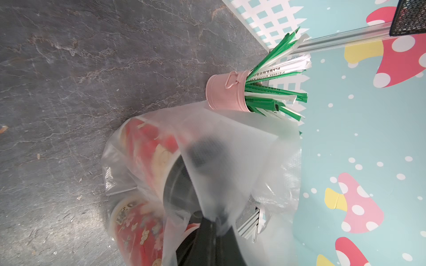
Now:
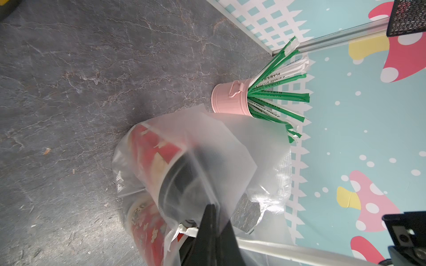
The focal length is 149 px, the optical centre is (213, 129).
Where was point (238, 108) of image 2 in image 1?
[235, 101]
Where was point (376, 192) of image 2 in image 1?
[363, 194]
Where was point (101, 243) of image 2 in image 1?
[70, 242]
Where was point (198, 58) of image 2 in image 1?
[194, 44]
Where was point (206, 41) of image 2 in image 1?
[203, 27]
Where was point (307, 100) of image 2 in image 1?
[305, 100]
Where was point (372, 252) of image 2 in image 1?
[356, 253]
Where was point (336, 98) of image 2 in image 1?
[330, 100]
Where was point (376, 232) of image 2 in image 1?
[360, 234]
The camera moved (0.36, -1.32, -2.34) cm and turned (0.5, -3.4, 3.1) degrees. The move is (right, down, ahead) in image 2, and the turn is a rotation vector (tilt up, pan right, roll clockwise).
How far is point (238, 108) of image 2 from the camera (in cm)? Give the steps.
Match in image 1: (235, 101)
Lens distortion: small
Corrected for the turn = (235, 101) rotated by (-0.5, 3.4, -3.1) degrees = (243, 101)
Disparity in y = 101 − 108 = -7 px, too small to triangulate
Estimated depth ≈ 35.3 cm
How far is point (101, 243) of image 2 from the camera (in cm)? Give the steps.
Match in image 1: (70, 242)
Lens distortion: small, but non-square pixels can throw off triangulation
Estimated depth ≈ 24.5 cm
